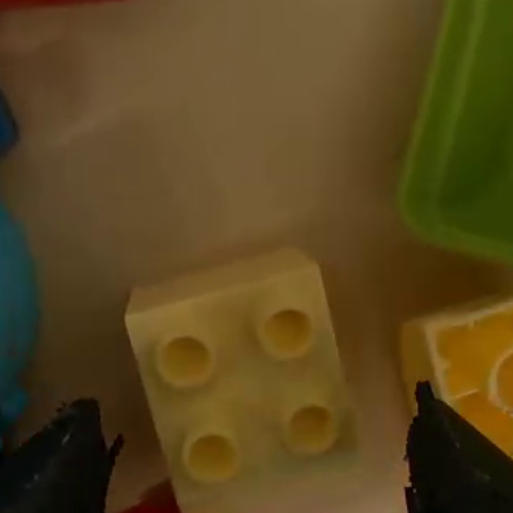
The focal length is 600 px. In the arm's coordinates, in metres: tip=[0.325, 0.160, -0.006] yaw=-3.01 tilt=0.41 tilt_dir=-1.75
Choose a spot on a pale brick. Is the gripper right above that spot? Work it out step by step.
Pale brick: pixel (249, 397)
Spot straight below the gripper: (250, 421)
Offset right in the image ≈ 0.000 m
Offset up in the image ≈ 0.004 m
Image right, in the arm's axes = (cos(yaw), sin(yaw)) = (cos(-3.01), sin(-3.01)) = (-0.991, -0.131)
Image up, in the arm's axes = (-sin(yaw), cos(yaw)) = (0.131, -0.991)
Move = offset right × image right + offset up × image up = 0.000 × (-0.991, -0.131) + 0.004 × (0.131, -0.991) = (0.001, -0.004) m
Goal = tip + move = (0.325, 0.160) + (0.001, -0.004) = (0.326, 0.156) m
Length of the move = √(0.001² + (-0.004)²) = 0.004 m
Lined up (within 0.02 m)? 0.004 < 0.02, so yes
